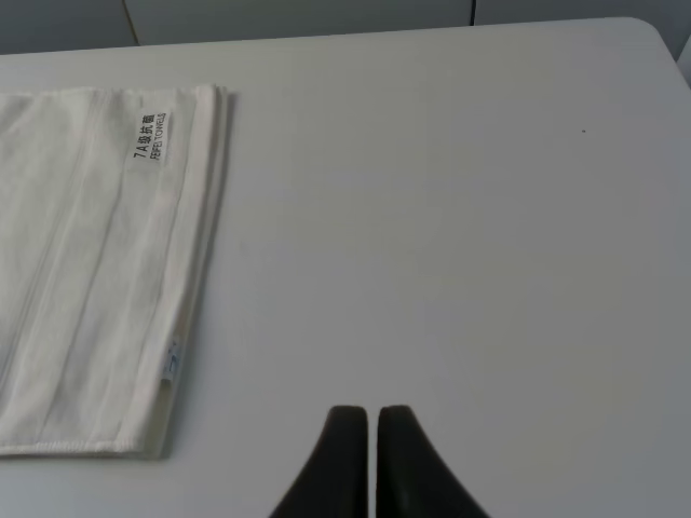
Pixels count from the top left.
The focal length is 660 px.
range to the spot at (58,275) (cm): 45.0
camera depth of the spot at (63,138) (cm): 53.6
3D dist the spot at (655,81) to the spot at (213,232) (cm): 38.6
the spot at (655,81)-the spot at (213,232) closer to camera: spot at (213,232)
farther from viewpoint the spot at (282,103) vs the spot at (19,411): spot at (282,103)
range the spot at (282,103) to the spot at (19,411) (cm): 30.9
